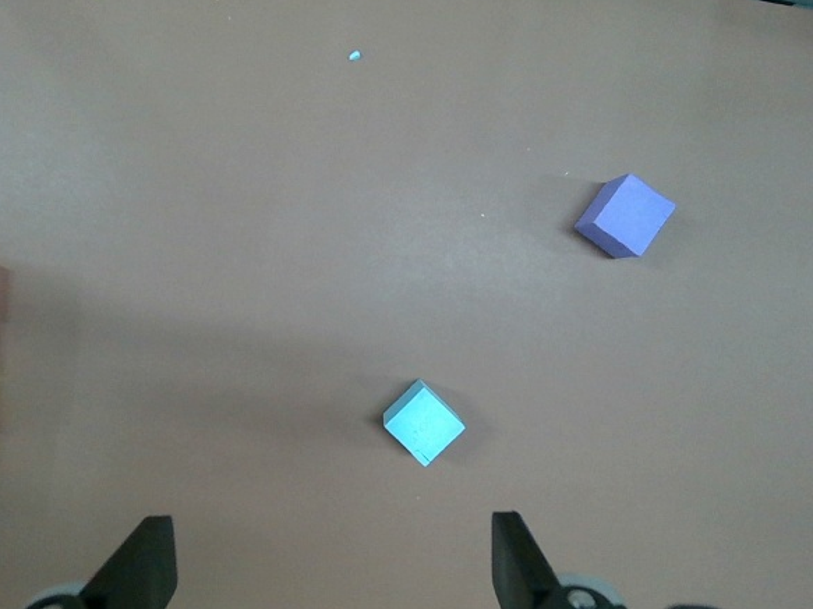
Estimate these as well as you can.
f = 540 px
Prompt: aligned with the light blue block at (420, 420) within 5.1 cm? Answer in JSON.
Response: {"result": false}

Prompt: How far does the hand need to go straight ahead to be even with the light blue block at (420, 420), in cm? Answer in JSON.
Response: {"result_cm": 38.6}

